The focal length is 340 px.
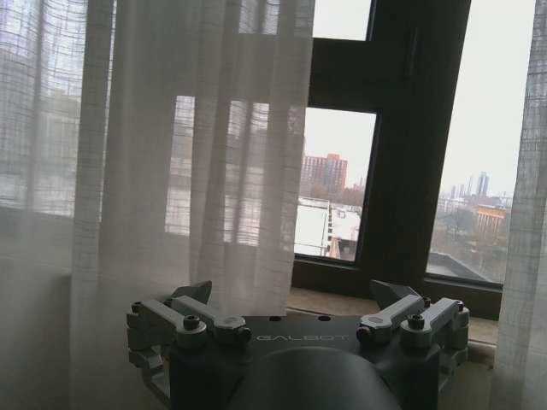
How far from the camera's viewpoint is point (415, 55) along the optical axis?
0.632 metres

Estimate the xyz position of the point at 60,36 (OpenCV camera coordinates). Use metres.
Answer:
(-0.401, -0.327, 0.628)

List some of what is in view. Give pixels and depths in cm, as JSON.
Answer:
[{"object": "curtain panel", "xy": [171, 154], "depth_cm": 64.0}]

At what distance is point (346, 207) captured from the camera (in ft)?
2.365

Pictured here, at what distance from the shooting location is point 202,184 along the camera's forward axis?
0.596 meters

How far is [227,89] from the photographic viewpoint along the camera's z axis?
588 millimetres

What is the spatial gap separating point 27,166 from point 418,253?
2.522 ft

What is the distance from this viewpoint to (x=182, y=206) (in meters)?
0.646

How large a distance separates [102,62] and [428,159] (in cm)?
62.2

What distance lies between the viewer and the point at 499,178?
65.5 centimetres

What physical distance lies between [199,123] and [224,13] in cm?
19.6

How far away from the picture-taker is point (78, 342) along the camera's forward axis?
2.019 ft

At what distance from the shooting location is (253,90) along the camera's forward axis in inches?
23.33

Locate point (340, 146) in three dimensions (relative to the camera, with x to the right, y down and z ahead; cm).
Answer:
(13.7, -13.3, 70.0)

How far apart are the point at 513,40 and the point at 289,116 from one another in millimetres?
456
